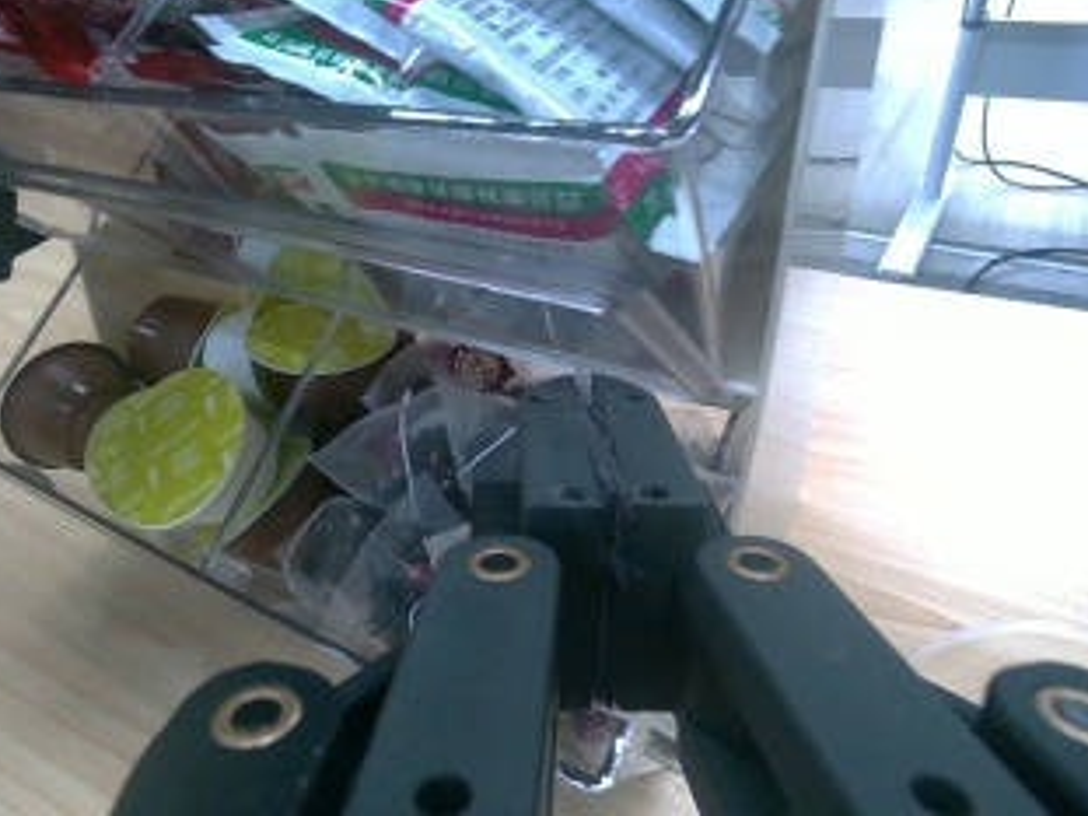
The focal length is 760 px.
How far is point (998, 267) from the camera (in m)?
1.527
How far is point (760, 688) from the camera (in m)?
0.058
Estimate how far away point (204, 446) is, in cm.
23.3
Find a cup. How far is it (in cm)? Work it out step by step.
Pixel: (166, 334)
Edges: (143, 378), (183, 300)
Apparent span = √((183 − 143)² + (378 − 300)²) = 88 px
Real span ≈ 3.5 cm
Distance from the camera = focal length × real span ÷ apparent span = 760 × 3.5 ÷ 88 = 30.2 cm
